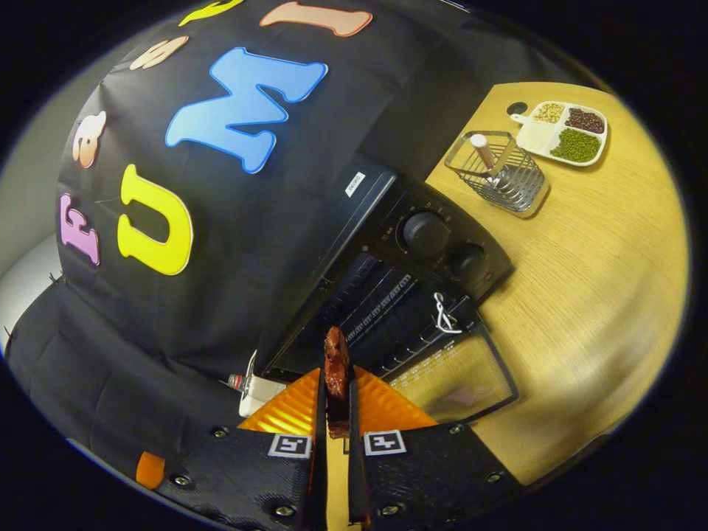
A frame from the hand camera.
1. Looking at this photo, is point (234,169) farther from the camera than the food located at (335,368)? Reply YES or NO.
YES
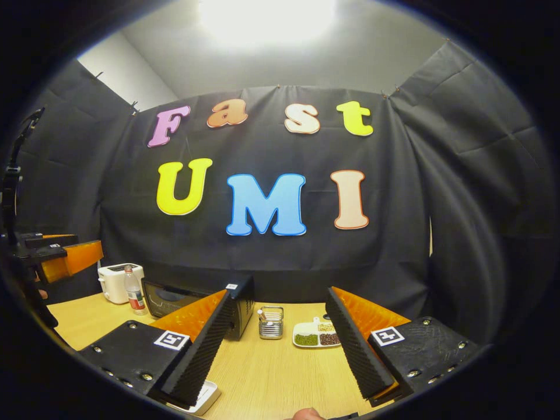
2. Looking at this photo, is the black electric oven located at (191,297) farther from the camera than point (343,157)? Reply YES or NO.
NO
